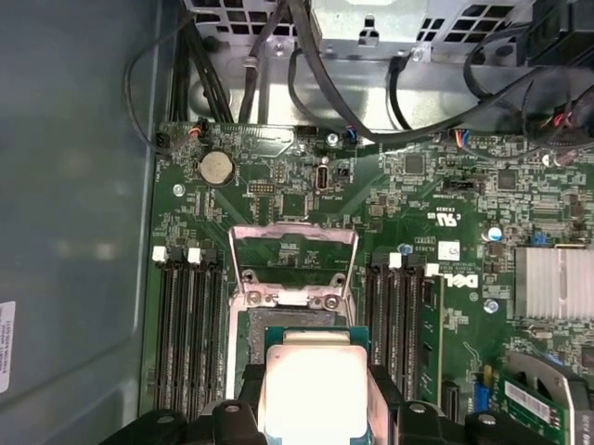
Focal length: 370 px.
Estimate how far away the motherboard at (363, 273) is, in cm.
22.0
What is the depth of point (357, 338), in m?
0.16
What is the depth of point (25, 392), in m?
0.13
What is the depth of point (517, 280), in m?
0.22
